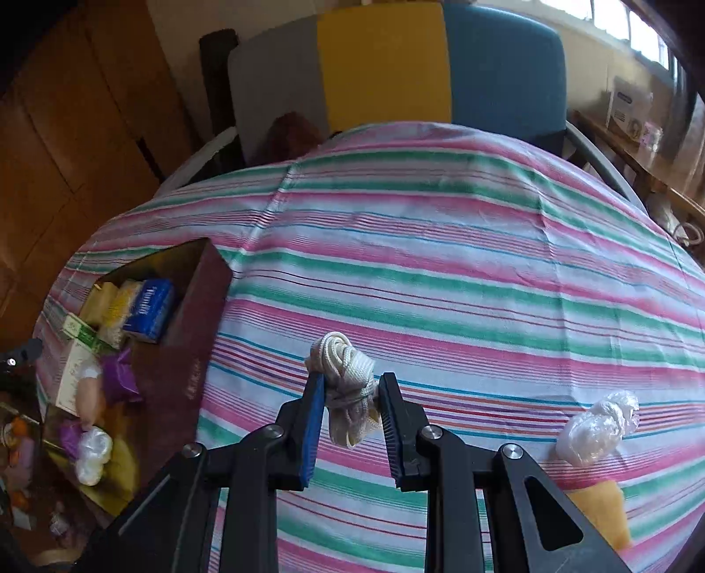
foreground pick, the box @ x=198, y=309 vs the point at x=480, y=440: the point at x=480, y=440
